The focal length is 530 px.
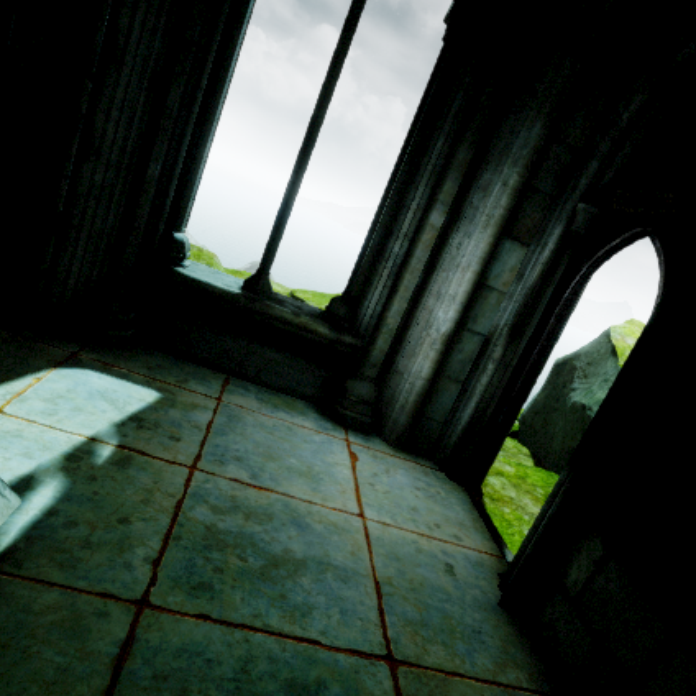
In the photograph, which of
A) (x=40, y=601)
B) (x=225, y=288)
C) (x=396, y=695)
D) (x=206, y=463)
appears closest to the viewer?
(x=40, y=601)

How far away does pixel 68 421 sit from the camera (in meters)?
3.10

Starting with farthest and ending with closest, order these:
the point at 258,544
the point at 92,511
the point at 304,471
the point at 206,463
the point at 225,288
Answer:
the point at 225,288, the point at 304,471, the point at 206,463, the point at 258,544, the point at 92,511

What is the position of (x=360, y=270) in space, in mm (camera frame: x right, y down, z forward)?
(119, -699, 4813)

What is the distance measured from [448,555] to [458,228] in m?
2.53

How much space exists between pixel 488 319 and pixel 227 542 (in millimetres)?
2802

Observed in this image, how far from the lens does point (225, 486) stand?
10.1 feet

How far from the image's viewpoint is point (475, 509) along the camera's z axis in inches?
160

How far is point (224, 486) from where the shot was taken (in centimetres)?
306

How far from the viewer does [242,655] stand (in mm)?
2017

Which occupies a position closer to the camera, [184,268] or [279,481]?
[279,481]

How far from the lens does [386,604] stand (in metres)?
2.61

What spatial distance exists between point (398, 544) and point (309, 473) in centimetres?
79

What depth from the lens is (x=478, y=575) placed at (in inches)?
126

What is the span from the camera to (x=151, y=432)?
3.32 metres

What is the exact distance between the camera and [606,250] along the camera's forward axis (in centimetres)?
365

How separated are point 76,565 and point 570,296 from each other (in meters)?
3.53

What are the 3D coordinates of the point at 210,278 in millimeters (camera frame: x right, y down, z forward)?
(-1201, -604, 4699)

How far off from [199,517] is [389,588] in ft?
3.52

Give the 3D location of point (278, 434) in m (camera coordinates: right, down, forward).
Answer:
(-0.53, 0.66, 3.99)

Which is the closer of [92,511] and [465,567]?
[92,511]

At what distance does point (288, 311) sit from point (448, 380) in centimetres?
153

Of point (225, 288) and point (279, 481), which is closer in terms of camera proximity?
point (279, 481)
